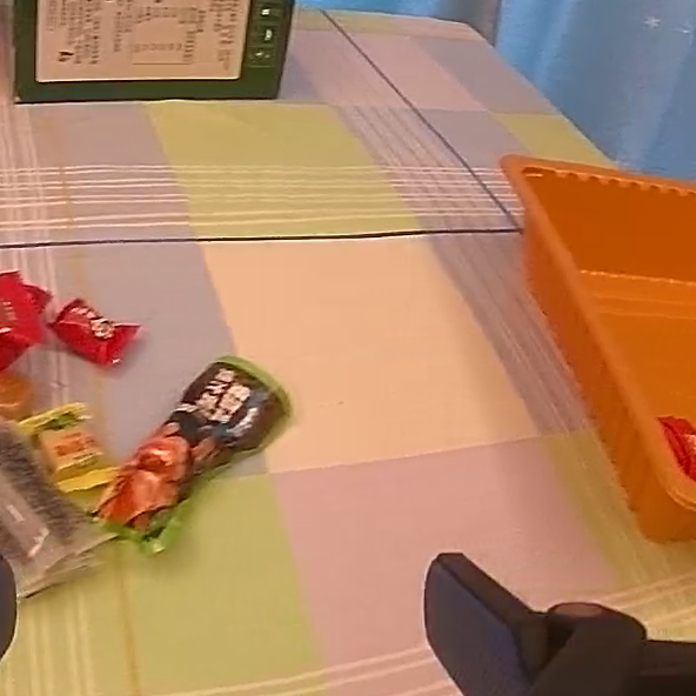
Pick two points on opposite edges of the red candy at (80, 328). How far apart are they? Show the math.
Actual size ≈ 3.8 cm
Opposite edges: (55, 316), (125, 349)
Size in the image = √((125 - 55)² + (349 - 316)²) = 77 px
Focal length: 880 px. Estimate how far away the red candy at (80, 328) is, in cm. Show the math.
Distance from the camera = focal length × actual size / size in the image = 880 × 3.8 / 77 = 43.4 cm
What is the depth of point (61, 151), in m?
0.564
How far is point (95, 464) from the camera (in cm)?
36.9
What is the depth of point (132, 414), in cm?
40.4
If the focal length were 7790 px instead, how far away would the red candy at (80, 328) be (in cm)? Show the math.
Distance from the camera = focal length × actual size / size in the image = 7790 × 3.8 / 77 = 384.4 cm
